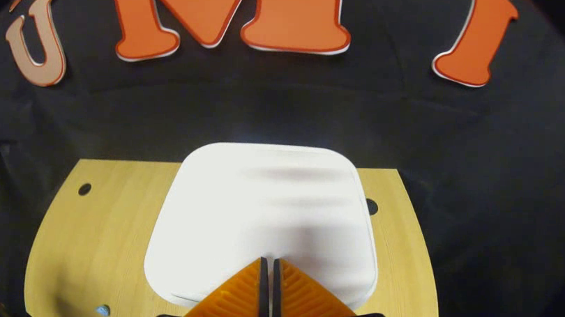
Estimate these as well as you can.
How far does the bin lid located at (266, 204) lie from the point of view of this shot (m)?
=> 0.212 metres
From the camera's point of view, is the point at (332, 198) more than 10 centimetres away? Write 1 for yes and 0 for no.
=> 1
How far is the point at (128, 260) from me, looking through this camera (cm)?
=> 35.3 centimetres
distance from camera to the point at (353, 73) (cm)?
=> 31.6 centimetres
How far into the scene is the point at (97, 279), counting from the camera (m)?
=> 0.293 metres
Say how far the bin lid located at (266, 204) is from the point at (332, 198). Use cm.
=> 6.7 centimetres
